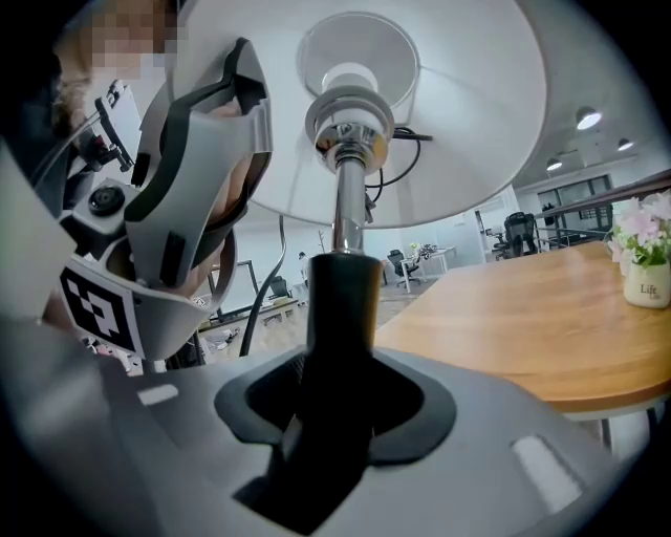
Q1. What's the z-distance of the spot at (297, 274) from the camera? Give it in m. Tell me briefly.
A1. 4.42 meters or so.

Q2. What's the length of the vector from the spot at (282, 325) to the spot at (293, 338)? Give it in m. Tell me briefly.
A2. Roughly 0.87 meters in a straight line.

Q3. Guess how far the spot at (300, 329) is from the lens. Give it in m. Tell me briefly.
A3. About 2.75 meters.

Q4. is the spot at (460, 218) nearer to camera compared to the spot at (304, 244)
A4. yes

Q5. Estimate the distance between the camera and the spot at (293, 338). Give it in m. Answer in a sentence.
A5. It's 2.43 meters away.

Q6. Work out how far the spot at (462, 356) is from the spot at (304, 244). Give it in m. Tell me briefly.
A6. Estimated: 4.36 meters.

